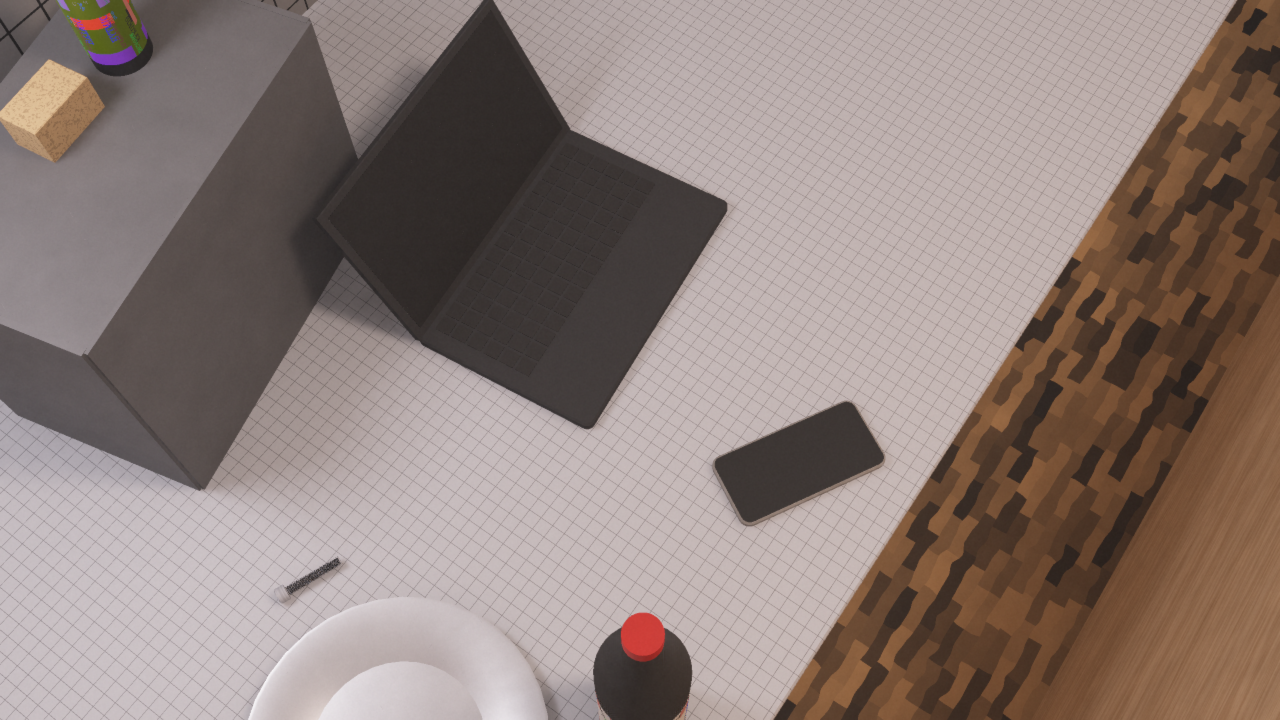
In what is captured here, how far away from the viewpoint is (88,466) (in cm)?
125.5

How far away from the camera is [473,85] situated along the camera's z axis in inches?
50.88

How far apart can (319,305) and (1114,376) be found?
1.244m

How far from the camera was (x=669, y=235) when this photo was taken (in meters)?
1.357

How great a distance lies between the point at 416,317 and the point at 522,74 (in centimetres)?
28.0

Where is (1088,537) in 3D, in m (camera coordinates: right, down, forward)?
(0.650, 0.257, 1.862)

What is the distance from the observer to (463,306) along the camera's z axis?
132.0cm

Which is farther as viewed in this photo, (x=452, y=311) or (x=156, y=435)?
(x=452, y=311)

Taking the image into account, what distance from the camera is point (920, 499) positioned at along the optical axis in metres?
1.888

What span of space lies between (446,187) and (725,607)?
49.7cm

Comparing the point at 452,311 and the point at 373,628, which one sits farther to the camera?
the point at 452,311

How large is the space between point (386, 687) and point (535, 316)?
393 mm

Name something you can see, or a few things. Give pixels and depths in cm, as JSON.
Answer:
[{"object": "laptop", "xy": [516, 229], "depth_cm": 136.0}, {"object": "bolt", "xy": [297, 585], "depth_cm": 119.2}]

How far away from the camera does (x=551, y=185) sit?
1.385 m

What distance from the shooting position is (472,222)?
132.8 cm

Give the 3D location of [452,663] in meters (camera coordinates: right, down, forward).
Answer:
(-0.170, 0.275, 1.163)

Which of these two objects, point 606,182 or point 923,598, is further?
point 923,598

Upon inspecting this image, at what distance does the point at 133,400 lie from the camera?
1.066m
